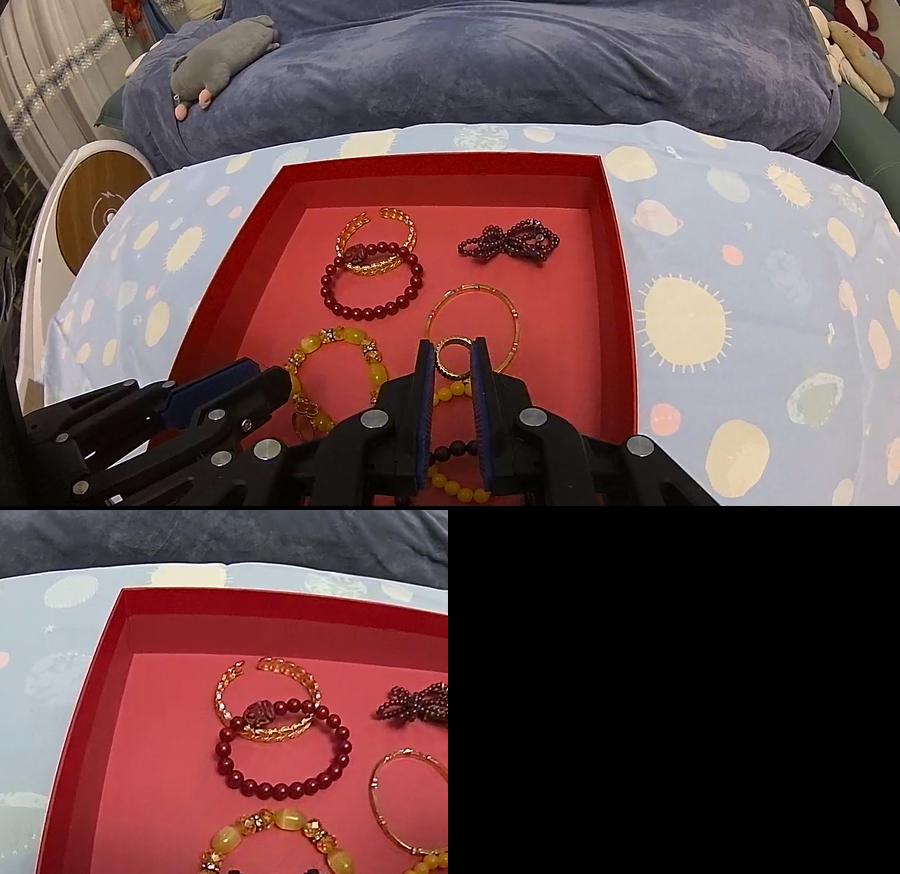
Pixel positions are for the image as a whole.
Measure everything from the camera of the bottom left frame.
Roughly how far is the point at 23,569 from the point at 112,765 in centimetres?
66.4

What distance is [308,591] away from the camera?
0.318 metres

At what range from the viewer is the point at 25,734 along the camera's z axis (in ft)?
0.708

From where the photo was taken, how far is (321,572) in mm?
335

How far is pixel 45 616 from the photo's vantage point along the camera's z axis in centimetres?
29.3

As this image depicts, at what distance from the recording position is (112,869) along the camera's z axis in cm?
16.3

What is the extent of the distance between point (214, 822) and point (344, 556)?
0.666 metres

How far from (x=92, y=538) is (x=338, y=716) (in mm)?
636

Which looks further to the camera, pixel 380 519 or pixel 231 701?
pixel 380 519

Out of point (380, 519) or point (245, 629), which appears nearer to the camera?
point (245, 629)

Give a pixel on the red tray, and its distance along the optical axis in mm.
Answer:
(73, 770), 154 mm

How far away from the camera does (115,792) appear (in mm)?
189

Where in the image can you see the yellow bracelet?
[272, 836]

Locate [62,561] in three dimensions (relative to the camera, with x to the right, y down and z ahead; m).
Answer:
(-0.302, -0.254, 0.704)

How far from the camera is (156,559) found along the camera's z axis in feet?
2.358

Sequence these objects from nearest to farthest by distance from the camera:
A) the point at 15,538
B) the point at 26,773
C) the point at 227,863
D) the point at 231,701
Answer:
the point at 227,863, the point at 26,773, the point at 231,701, the point at 15,538

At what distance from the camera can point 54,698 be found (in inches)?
9.27

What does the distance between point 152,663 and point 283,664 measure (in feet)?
0.262

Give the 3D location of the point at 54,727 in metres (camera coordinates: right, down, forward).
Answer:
(-0.096, 0.016, 0.219)
